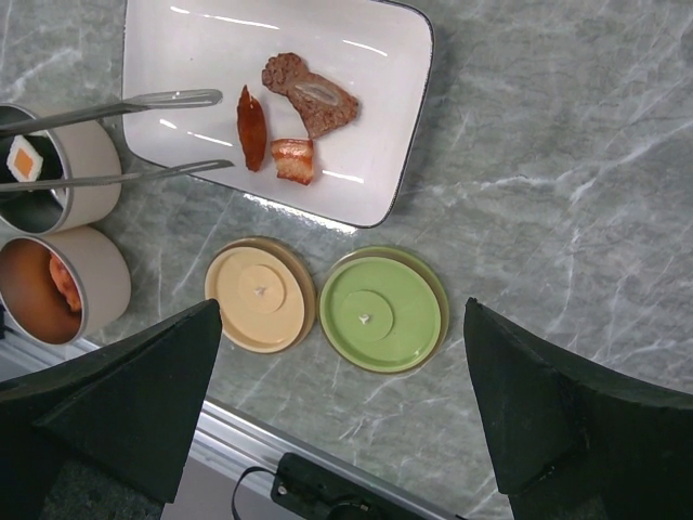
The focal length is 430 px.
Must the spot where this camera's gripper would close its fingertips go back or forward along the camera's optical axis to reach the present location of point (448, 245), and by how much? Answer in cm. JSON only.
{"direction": "forward", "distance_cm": 19.1}

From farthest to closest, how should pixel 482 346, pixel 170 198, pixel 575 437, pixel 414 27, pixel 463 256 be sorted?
pixel 170 198 > pixel 463 256 > pixel 414 27 > pixel 482 346 > pixel 575 437

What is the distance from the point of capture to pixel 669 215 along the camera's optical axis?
28.8 cm

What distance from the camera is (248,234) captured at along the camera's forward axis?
1.294ft

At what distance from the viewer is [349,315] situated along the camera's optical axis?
1.227ft

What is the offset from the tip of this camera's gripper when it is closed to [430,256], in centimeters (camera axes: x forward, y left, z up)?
(19.8, -6.7, 2.0)

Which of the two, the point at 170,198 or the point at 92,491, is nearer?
the point at 92,491

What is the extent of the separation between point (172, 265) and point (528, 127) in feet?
1.153

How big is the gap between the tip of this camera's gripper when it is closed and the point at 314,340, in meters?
0.265

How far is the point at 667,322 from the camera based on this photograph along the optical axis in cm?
30.7

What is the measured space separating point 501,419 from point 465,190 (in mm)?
239

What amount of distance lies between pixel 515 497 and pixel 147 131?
0.385 m

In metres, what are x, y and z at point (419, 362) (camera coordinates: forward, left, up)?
(0.364, -0.055, -0.089)

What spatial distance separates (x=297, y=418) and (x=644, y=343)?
320mm

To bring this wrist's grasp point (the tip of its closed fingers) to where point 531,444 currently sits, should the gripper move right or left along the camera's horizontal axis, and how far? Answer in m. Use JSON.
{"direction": "right", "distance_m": 0.043}

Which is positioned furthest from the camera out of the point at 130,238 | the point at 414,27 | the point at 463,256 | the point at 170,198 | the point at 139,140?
the point at 130,238

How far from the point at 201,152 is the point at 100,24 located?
0.518 ft

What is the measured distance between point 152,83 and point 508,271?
1.095ft

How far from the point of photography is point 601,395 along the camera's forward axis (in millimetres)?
68

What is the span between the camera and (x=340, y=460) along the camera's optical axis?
438mm

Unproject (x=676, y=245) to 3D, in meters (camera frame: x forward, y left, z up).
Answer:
(0.292, -0.223, 0.009)

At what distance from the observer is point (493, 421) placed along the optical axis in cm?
11.6

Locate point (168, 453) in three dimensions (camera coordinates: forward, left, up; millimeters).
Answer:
(109, 48, -51)

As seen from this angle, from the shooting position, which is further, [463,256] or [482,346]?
[463,256]

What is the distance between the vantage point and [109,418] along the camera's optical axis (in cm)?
8.4

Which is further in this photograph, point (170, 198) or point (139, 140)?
point (170, 198)

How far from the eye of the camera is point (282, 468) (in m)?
0.457
